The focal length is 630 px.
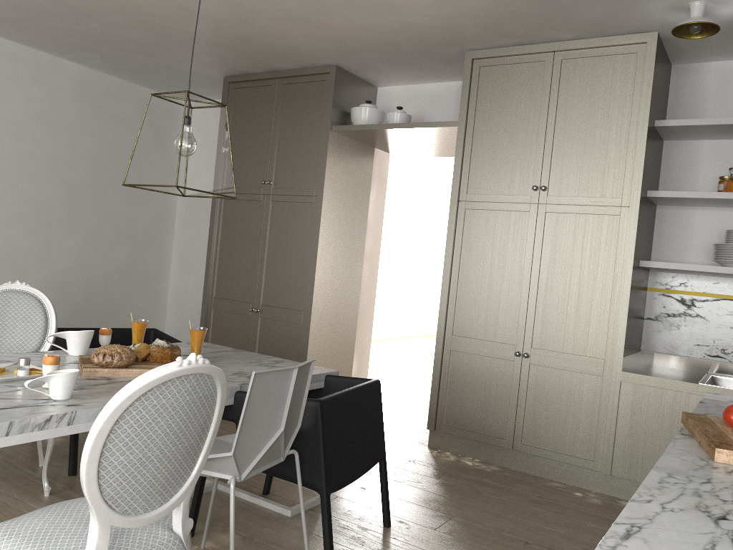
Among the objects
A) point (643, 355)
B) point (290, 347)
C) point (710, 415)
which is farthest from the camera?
point (290, 347)

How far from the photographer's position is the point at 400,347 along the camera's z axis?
843 cm

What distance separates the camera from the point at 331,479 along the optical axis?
7.04ft

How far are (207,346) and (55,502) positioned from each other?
3.02 ft

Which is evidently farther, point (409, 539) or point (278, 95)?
point (278, 95)

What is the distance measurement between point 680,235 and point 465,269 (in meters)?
1.21

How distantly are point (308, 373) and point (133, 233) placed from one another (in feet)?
12.9

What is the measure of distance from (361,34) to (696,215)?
216 cm

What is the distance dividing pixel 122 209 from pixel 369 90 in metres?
2.34

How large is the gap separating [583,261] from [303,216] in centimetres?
192

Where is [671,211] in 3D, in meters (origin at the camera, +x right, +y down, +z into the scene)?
(1.74, -0.36, 3.62)

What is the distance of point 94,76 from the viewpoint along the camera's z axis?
5.03 meters

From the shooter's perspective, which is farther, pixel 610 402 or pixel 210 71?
pixel 210 71

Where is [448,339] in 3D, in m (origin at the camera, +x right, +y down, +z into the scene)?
(0.49, 0.38, 3.77)

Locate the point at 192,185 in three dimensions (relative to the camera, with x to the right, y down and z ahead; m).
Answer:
(-0.72, -0.37, 2.65)

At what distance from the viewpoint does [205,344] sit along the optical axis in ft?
10.3

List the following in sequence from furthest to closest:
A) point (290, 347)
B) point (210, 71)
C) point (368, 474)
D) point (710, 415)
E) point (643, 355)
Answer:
point (210, 71)
point (290, 347)
point (643, 355)
point (368, 474)
point (710, 415)

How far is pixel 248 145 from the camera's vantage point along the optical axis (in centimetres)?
470

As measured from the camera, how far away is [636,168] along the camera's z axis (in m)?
3.23

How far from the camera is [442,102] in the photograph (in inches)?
174

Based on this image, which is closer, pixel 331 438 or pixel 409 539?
pixel 331 438

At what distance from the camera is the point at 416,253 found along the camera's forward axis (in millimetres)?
9823

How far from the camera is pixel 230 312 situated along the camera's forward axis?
4733 millimetres
